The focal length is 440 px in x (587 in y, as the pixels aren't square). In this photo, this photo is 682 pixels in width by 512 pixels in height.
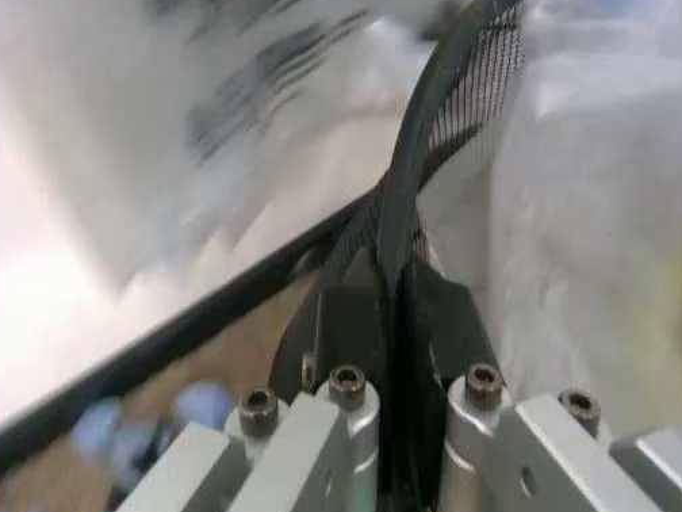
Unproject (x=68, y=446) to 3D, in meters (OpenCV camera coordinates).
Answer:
(-0.269, 0.141, 0.435)

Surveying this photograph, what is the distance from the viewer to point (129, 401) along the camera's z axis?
1.489 ft

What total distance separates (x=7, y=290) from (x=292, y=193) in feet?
0.762

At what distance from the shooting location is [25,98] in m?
0.182

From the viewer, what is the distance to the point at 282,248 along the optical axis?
1.554ft

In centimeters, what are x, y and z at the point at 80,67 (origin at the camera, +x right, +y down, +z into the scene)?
(-11.3, -6.2, 19.5)

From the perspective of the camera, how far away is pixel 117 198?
23.5 cm

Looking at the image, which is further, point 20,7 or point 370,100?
point 370,100

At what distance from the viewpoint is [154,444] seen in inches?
17.11

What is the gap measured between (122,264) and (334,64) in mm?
172

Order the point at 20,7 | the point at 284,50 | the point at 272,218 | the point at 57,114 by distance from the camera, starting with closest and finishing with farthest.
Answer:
the point at 20,7 → the point at 57,114 → the point at 284,50 → the point at 272,218

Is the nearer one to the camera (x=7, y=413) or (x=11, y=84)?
(x=11, y=84)

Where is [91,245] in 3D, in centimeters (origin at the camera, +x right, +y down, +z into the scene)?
(-13.2, -0.4, 23.7)

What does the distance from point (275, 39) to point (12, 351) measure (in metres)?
0.270

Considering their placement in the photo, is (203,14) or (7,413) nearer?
(203,14)

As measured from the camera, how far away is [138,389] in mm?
459

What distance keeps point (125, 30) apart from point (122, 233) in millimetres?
82

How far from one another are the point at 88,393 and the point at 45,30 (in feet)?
1.051

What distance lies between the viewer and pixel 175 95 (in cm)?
24.5

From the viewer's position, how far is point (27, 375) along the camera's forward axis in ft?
1.193

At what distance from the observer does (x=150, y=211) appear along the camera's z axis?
256 millimetres

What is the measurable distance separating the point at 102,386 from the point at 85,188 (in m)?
0.265

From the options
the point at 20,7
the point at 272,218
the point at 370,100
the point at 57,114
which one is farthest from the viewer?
the point at 272,218
